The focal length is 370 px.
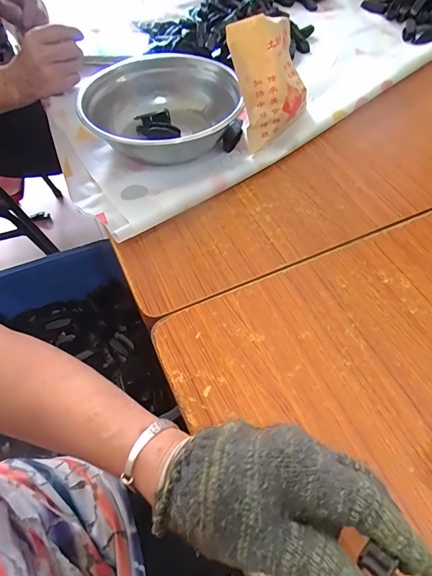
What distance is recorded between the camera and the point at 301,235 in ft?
1.360

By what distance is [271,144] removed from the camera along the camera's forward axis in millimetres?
488

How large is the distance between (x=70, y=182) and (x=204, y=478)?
0.399 meters

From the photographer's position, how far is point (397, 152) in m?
0.487

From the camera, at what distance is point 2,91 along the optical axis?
0.556 meters

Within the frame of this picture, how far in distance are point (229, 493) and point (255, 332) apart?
6.38 inches

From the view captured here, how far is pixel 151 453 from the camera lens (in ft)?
0.808

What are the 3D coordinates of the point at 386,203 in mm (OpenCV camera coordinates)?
(204, -101, 438)

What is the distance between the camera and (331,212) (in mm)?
434

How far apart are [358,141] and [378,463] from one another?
1.310 ft

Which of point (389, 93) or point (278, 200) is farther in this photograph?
point (389, 93)

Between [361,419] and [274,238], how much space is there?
8.03 inches

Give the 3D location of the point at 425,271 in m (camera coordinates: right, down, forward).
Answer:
(0.222, -0.017, 0.390)

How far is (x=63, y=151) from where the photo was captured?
19.52 inches

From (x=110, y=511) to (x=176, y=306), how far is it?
0.222 m

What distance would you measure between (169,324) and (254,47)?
31.7 centimetres

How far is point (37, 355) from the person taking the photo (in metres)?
0.304

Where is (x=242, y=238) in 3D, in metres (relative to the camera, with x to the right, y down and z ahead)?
(0.030, -0.056, 0.412)

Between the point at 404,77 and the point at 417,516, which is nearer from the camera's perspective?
the point at 417,516

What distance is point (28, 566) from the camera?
262mm

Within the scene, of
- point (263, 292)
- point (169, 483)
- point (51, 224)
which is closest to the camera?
point (169, 483)

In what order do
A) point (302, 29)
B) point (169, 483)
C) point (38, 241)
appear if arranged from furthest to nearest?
1. point (38, 241)
2. point (302, 29)
3. point (169, 483)

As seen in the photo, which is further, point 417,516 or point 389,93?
point 389,93
